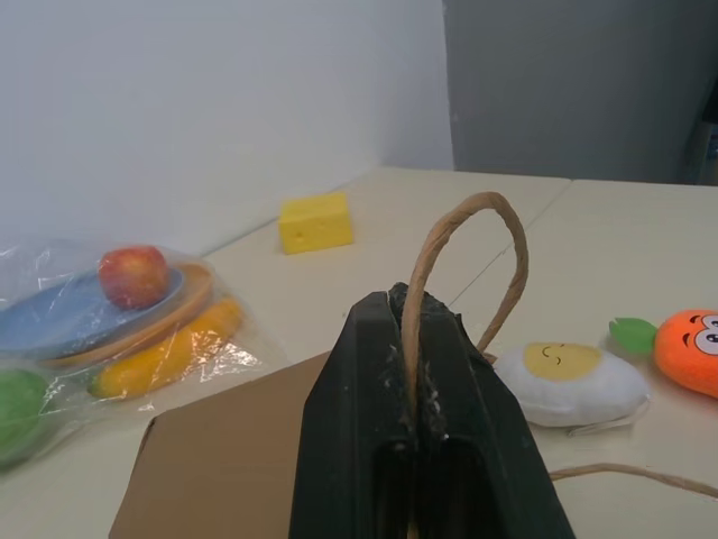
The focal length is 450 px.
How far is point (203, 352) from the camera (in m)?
0.41
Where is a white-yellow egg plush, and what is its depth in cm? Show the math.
Position in the image: (564, 384)
Edge pixels: (571, 344), (571, 426)
Size in the image = 426 - 344 = 82 px
Actual size ≈ 5.3 cm
Depth = focal length × actual size / size in the image = 450 × 5.3 / 82 = 29.1 cm
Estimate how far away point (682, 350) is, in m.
0.29
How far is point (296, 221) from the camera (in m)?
0.61
